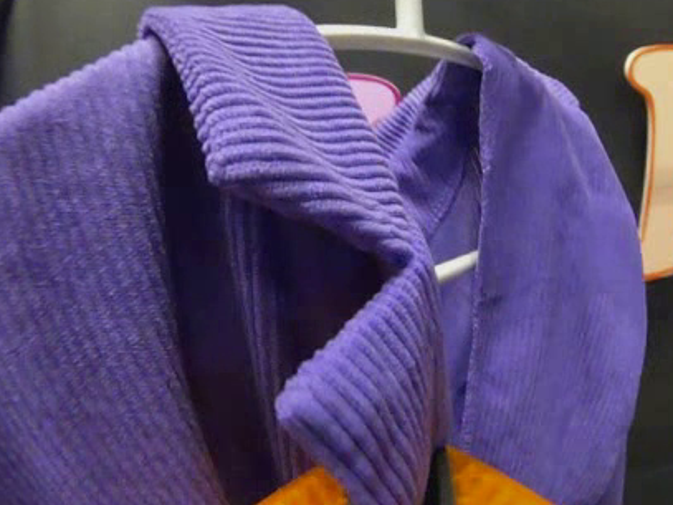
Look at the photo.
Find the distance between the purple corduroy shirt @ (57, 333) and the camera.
Somewhere near 9.1 centimetres.
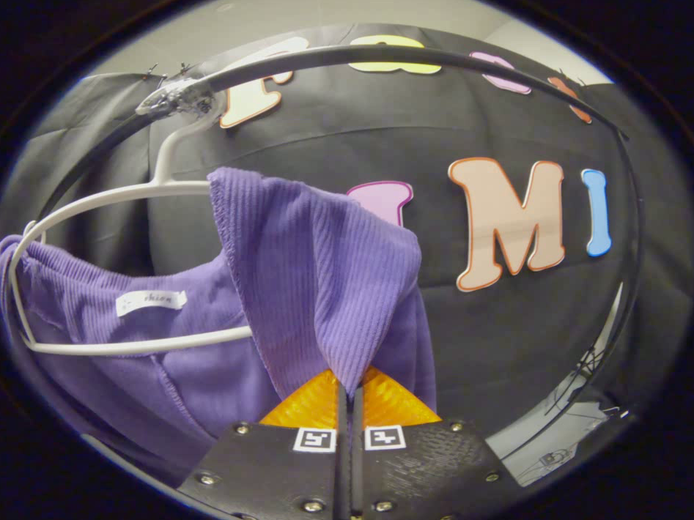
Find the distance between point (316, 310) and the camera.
Somewhere near 12.0 centimetres.
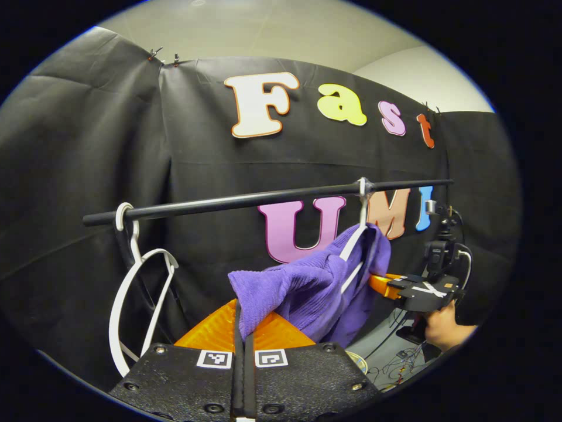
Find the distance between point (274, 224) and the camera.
Somewhere near 62.6 centimetres.
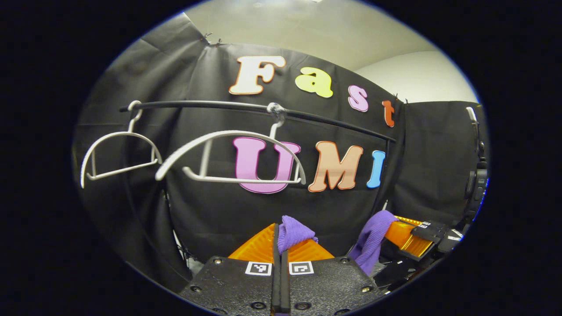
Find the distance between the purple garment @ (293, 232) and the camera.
Somewhere near 10.8 centimetres.
